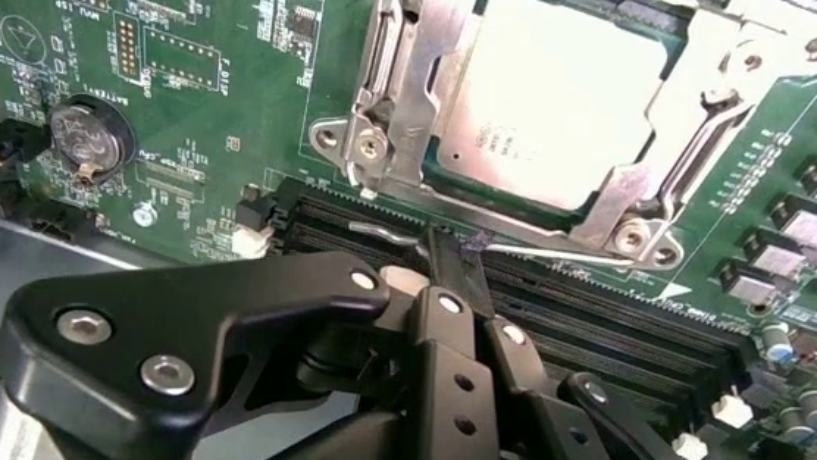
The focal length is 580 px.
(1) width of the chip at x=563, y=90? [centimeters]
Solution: It's about 4.3 cm across.
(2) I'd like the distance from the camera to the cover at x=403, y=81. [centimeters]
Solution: The camera is 13.1 cm from the cover at x=403, y=81.
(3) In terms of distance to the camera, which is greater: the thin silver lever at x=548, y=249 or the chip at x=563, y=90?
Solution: That would be the thin silver lever.
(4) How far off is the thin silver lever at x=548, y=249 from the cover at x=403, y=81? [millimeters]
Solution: Roughly 61 mm.
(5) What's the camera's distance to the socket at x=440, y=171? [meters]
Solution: I'd estimate 0.147 m.
